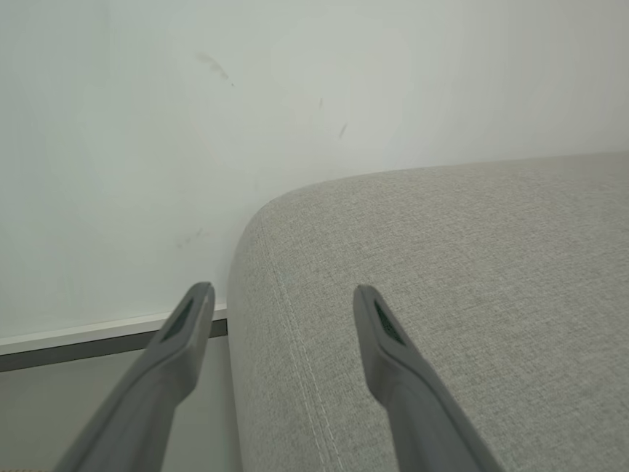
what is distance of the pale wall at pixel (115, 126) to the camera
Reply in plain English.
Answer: Relative to the camera, the pale wall at pixel (115, 126) sits at a depth of 0.411 m.
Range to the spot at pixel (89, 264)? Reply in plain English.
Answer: The scene depth at the spot at pixel (89, 264) is 0.485 m.
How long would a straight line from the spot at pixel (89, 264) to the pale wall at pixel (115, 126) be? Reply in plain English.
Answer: distance from the spot at pixel (89, 264) to the pale wall at pixel (115, 126) is roughly 0.205 m
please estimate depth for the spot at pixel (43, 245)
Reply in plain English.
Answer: The spot at pixel (43, 245) lies at roughly 0.451 m from the camera.
